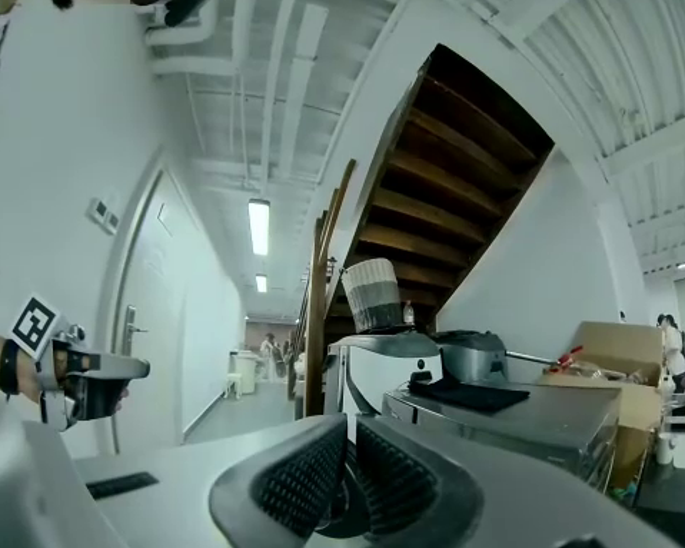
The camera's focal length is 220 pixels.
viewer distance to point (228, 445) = 0.06 m
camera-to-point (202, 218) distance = 2.05 m
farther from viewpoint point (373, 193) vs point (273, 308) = point (273, 308)
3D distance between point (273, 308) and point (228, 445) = 4.69 m
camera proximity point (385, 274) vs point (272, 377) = point (385, 274)
